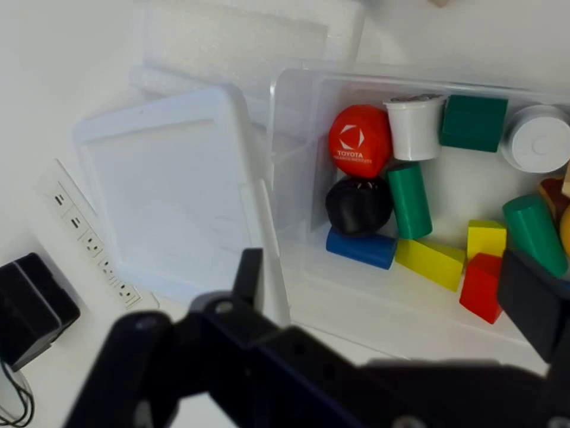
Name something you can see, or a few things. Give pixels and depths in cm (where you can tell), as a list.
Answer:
- socket strip [91,243]: 61.1 cm
- lunchbox [466,179]: 36.2 cm
- lid [170,203]

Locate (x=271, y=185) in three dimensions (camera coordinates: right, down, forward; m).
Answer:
(-0.010, -0.021, 0.329)

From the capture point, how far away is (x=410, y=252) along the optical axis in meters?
0.393

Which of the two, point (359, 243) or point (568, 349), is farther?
point (359, 243)

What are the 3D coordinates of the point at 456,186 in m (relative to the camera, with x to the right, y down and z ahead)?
(0.146, -0.023, 0.368)

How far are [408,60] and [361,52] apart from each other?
0.041 m

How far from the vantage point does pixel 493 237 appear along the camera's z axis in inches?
13.70

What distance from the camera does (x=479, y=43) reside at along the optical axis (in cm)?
33.1

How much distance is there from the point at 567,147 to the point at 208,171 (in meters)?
0.257

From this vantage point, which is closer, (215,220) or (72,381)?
(215,220)

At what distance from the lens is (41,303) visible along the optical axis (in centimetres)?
64.7

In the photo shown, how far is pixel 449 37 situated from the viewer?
1.112ft

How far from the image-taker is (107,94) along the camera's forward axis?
513 mm

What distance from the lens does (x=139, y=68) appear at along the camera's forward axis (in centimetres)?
47.6

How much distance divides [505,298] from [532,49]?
24.5 cm

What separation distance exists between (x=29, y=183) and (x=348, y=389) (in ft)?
2.199

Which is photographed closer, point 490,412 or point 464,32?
point 490,412

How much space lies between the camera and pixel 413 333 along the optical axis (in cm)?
40.9
